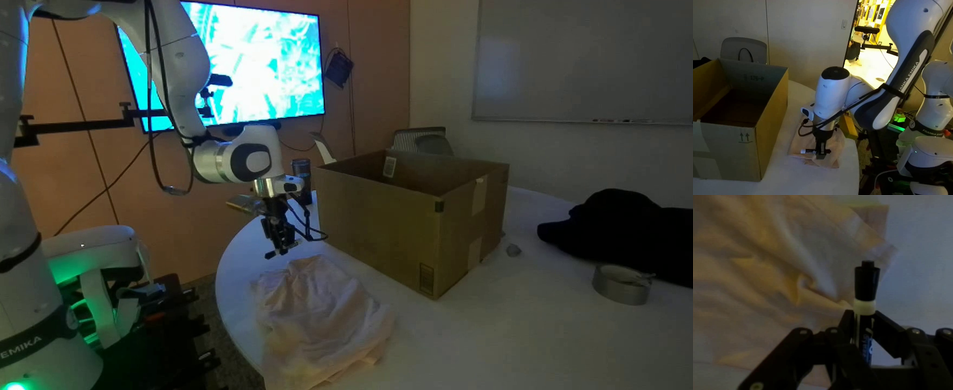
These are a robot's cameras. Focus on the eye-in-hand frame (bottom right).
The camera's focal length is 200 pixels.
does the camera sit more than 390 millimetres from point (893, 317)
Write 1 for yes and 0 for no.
0
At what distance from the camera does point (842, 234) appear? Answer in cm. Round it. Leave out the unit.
21
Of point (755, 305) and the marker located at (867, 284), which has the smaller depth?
marker located at (867, 284)
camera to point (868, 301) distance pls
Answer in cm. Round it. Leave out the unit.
15
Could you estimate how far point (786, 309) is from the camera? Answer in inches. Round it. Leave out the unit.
10
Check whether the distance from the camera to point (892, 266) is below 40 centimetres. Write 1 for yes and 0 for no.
1
